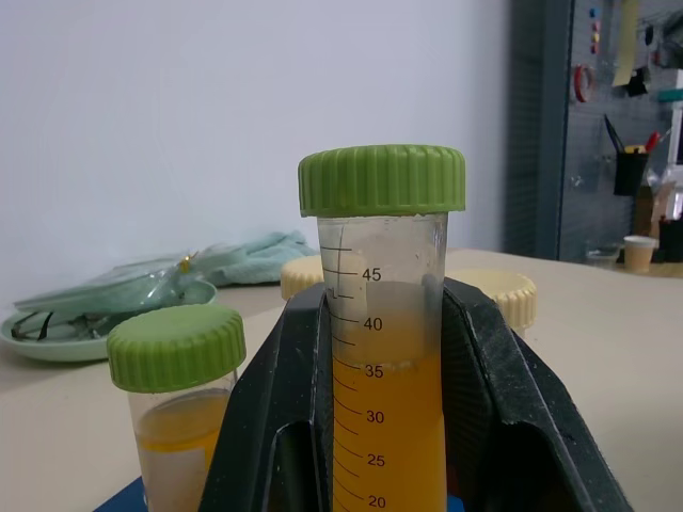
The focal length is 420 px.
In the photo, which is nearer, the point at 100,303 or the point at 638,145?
the point at 100,303

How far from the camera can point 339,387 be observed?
89 millimetres

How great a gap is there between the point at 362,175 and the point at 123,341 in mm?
87

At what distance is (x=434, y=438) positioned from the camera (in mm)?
89

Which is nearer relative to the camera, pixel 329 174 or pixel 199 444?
pixel 329 174

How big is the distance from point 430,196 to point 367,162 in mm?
13

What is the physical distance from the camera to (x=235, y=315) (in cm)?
13.2

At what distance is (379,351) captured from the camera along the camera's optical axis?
0.083 meters

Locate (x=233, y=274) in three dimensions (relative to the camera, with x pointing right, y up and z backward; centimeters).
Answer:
(-15.0, -2.3, -58.0)

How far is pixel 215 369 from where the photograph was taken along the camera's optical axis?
121 millimetres

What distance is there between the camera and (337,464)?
93mm

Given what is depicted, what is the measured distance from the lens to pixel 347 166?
7.4cm

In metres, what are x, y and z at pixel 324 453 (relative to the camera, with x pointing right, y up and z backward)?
(-0.003, -0.029, -0.062)

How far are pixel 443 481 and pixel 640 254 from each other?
1.277 m

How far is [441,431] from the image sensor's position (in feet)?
0.292

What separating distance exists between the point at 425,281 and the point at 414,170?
0.021m

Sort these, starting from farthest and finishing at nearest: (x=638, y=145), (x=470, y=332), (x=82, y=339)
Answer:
1. (x=638, y=145)
2. (x=82, y=339)
3. (x=470, y=332)

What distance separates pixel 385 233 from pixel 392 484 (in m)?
0.053

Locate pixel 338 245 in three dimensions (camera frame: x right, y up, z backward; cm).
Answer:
(-0.1, 0.2, -8.2)

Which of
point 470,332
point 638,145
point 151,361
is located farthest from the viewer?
point 638,145

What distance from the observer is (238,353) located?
125 mm

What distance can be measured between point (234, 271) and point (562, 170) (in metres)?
0.849

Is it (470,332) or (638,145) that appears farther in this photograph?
(638,145)
